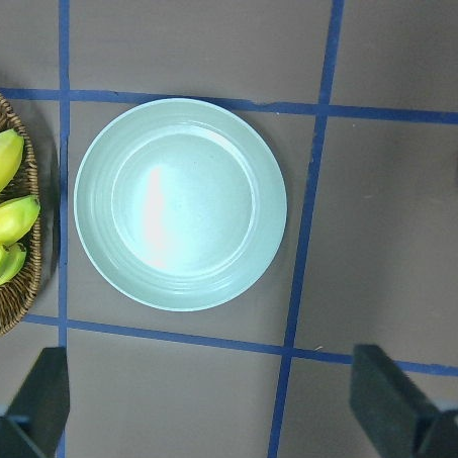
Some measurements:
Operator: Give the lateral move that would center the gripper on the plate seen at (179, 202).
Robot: Left by 14 millimetres.
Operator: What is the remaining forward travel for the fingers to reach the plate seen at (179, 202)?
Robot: 298 millimetres.
